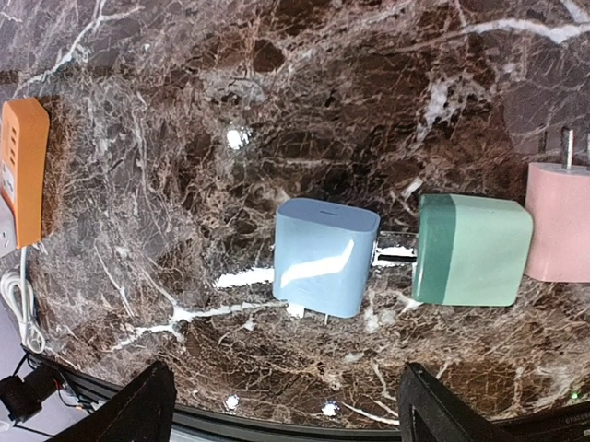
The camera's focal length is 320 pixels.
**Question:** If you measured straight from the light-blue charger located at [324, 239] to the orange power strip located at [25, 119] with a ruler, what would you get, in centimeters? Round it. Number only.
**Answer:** 25

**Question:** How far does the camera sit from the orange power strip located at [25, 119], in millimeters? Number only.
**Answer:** 187

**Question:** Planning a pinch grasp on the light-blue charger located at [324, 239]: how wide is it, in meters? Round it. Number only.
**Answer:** 0.04

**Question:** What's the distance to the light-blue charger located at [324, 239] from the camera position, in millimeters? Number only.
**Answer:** 122

